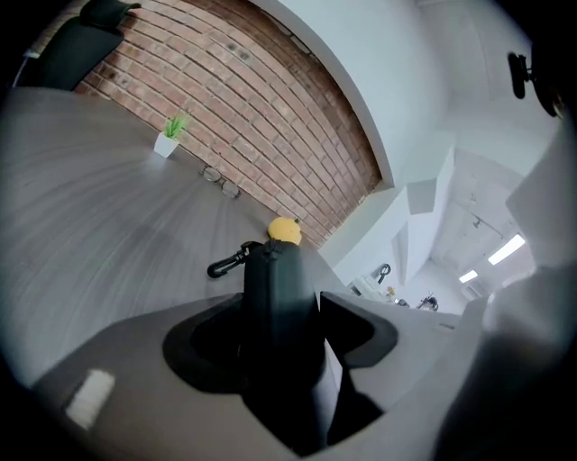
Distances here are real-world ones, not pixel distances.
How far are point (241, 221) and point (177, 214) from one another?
158 mm

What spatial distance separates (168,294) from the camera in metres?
0.086

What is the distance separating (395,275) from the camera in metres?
2.559

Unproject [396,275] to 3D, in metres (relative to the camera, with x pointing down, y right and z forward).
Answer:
(1.164, 2.665, 2.643)

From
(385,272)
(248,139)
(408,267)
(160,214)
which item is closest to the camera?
(160,214)

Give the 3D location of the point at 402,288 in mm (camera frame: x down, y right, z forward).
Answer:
(2129, 4085, 3647)

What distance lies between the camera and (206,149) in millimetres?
444

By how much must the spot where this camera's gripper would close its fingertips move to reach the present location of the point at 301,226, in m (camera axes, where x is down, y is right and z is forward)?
(-0.062, 0.090, 0.712)

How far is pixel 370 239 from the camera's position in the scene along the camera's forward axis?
0.841 m

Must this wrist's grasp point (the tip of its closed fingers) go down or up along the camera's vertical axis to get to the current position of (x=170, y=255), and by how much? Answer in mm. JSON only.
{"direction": "up", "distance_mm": 25}

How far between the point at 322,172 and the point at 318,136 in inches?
7.26

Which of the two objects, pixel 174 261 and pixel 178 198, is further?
pixel 178 198

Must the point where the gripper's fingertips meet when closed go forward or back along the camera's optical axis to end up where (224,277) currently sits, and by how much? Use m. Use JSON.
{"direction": "forward", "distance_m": 0.042}

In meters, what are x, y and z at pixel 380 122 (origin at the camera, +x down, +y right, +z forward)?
(-0.518, 0.461, 0.483)

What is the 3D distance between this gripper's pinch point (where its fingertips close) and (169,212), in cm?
19.1

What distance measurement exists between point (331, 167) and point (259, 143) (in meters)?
0.400

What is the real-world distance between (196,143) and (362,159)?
0.880m

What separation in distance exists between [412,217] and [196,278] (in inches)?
66.30

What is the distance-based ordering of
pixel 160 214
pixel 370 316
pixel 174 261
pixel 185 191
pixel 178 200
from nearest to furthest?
pixel 370 316 → pixel 174 261 → pixel 160 214 → pixel 178 200 → pixel 185 191

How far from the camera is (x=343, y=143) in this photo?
2.061ft

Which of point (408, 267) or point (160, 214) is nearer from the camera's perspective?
point (160, 214)

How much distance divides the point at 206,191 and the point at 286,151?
0.420m

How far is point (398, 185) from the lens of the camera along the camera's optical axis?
74.3 centimetres

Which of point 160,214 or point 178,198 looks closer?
point 160,214

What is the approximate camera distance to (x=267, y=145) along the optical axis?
20.61 inches

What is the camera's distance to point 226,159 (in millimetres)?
496

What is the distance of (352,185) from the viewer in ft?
2.629
